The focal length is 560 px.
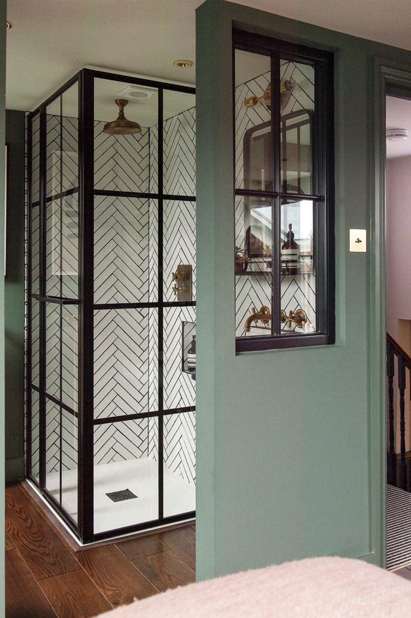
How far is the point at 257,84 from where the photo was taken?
227 cm

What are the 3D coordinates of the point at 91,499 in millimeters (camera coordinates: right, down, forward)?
(-605, 1007, 2965)

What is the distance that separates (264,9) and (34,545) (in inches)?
107

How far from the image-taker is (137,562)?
272 centimetres

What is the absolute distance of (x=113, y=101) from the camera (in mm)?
3068

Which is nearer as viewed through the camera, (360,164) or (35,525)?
(360,164)

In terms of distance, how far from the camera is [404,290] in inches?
213

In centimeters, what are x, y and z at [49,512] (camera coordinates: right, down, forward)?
(-92, 120, 330)

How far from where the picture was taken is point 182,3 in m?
2.14

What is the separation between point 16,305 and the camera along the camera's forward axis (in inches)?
150

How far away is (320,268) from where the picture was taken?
250 cm

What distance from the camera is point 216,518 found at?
212 centimetres

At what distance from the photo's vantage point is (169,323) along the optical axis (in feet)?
11.3

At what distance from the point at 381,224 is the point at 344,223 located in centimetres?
22

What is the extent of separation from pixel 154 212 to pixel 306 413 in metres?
1.46

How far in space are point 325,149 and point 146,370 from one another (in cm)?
184

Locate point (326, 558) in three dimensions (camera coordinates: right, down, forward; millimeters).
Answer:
(278, 571, 1282)

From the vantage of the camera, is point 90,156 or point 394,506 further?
point 394,506

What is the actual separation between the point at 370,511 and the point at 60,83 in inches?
108

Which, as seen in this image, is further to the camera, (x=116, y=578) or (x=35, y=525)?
(x=35, y=525)

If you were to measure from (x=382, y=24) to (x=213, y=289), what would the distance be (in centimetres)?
134

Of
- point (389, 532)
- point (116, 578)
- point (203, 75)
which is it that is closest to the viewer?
point (203, 75)

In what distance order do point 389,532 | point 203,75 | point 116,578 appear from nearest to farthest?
point 203,75 → point 116,578 → point 389,532
